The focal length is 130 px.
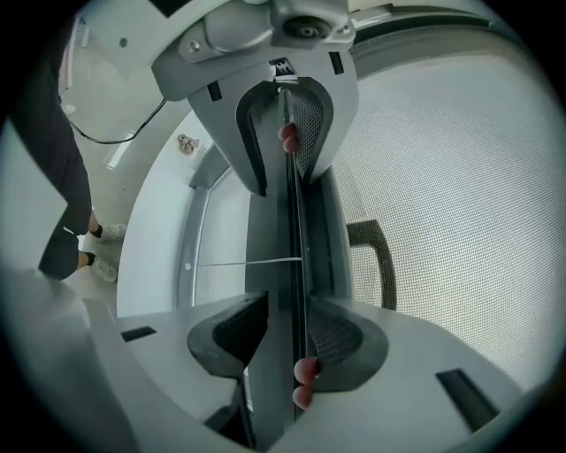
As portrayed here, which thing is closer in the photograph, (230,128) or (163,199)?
(230,128)

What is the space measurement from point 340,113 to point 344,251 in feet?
0.343

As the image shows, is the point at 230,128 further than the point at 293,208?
No

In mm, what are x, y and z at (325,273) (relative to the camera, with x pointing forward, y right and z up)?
(111, 34, -41)

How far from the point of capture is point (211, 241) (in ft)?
1.752

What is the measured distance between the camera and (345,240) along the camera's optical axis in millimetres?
109

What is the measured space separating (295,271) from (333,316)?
0.180 ft

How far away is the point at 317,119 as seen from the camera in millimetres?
84

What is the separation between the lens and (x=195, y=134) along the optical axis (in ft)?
2.147

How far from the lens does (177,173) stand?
1.924ft

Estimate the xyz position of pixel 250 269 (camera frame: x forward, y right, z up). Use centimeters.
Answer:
(16.2, -4.5, -5.3)

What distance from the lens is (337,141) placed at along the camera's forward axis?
0.089 meters

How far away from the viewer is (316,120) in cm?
8.5

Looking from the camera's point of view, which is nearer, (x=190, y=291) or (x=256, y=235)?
(x=256, y=235)

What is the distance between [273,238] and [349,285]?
0.087 metres

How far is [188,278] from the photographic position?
53.2 cm

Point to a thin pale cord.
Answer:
(287, 259)

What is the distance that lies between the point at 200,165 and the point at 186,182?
187 millimetres
